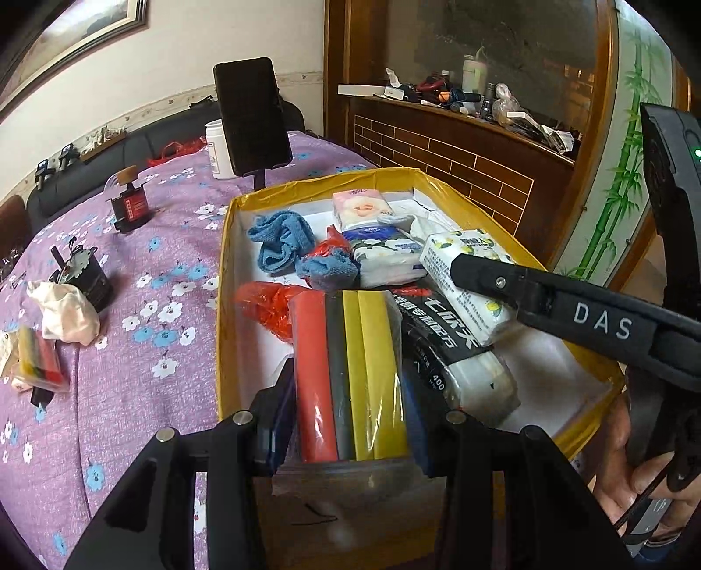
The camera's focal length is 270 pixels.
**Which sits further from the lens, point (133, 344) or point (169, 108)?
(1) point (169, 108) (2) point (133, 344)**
1

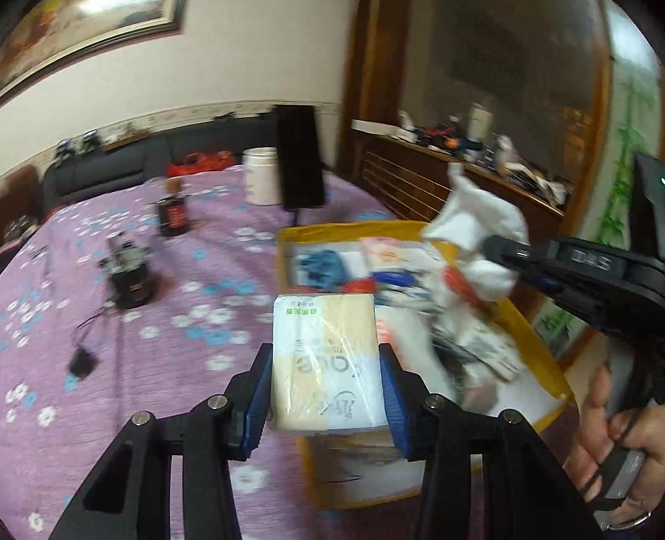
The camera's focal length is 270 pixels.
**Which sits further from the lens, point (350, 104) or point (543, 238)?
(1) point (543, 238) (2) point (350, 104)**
2

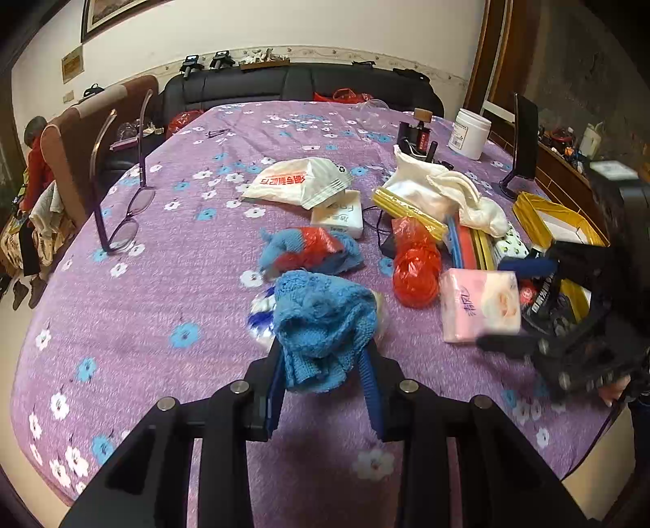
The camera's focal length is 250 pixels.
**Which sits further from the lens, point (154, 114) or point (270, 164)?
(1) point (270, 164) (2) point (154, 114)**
2

